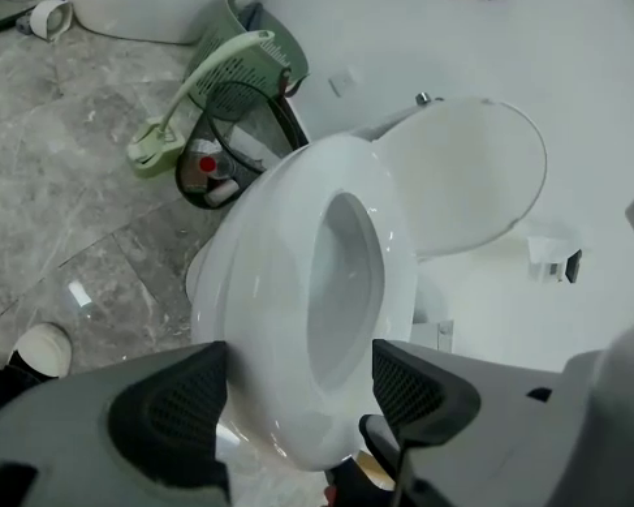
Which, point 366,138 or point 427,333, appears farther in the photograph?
point 427,333

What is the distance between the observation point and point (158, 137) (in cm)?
32.3

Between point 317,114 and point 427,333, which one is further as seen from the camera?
point 427,333

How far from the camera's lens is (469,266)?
32.48 inches

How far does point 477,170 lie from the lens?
1.206ft

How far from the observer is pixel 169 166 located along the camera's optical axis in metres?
0.405

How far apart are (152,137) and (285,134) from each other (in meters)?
0.649

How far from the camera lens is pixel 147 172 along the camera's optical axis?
1.176 ft

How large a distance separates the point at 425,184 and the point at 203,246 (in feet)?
1.881

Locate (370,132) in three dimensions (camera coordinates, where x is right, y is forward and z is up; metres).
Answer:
(0.124, 0.396, 0.272)

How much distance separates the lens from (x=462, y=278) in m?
0.870

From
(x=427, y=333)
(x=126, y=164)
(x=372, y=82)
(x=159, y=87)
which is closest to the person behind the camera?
(x=126, y=164)

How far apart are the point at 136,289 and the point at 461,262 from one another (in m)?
1.200

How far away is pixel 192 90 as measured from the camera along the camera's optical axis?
45.1cm

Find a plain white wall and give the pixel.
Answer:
(616,57)

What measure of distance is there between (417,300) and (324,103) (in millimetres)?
1110

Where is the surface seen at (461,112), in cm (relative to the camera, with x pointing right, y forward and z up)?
(31.7, 31.8, 29.8)

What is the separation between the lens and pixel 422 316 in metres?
1.106
